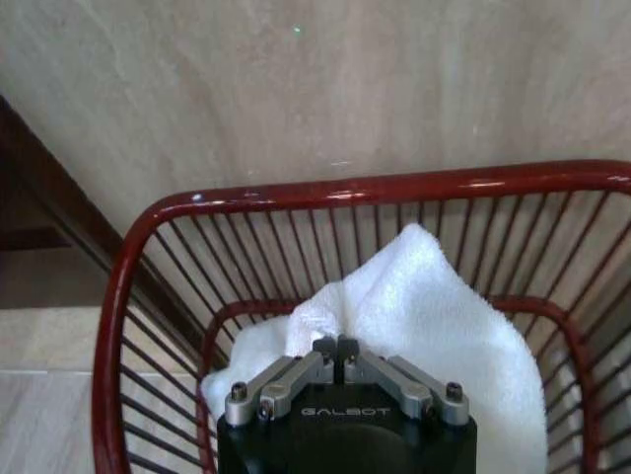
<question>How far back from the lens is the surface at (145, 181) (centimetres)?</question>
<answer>~28.0 cm</answer>
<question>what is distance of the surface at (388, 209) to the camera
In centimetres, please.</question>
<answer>~26.8 cm</answer>
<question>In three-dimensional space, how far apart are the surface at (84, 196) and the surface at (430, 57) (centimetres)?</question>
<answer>~31.1 cm</answer>
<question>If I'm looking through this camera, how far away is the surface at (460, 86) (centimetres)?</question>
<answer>~20.1 cm</answer>
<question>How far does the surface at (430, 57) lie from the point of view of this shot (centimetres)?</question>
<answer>~19.1 cm</answer>
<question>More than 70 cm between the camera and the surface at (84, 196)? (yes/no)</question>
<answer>no</answer>
